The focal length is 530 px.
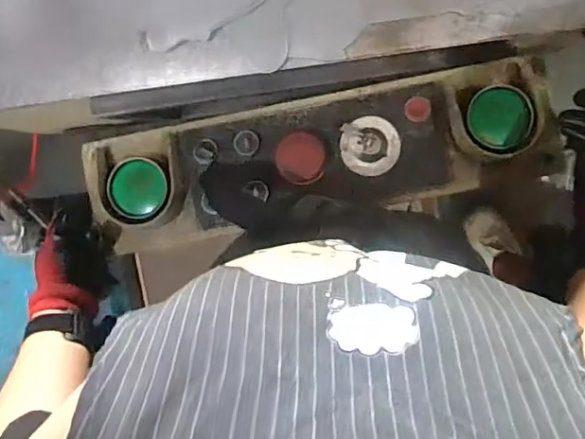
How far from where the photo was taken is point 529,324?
0.933 ft

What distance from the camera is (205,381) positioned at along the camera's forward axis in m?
0.26

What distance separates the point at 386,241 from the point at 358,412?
421 mm

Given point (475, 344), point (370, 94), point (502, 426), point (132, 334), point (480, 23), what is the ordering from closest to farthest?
point (502, 426) < point (475, 344) < point (132, 334) < point (480, 23) < point (370, 94)

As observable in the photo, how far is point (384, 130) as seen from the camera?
61.9 centimetres

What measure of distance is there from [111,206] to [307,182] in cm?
23.3

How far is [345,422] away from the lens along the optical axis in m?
0.24

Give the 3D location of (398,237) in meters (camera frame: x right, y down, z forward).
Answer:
(0.129, 0.023, 0.646)

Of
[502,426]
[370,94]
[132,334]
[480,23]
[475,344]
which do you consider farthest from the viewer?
[370,94]

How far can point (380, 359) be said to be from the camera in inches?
10.58

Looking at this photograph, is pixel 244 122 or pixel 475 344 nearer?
pixel 475 344

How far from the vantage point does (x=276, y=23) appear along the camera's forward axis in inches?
20.38

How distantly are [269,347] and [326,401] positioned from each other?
0.134ft

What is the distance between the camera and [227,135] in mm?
638

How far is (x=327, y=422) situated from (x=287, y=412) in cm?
2.0

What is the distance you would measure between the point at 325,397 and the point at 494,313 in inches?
4.20

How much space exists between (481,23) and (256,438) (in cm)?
45.4

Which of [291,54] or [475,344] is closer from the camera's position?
[475,344]

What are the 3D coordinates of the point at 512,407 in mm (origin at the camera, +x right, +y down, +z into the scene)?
(101, 86, 243)

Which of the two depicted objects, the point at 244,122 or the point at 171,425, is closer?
the point at 171,425

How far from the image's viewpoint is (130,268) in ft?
2.05

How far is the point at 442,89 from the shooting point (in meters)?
0.61

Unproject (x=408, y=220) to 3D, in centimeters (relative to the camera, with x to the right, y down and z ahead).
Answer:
(13.9, 0.2, 63.3)
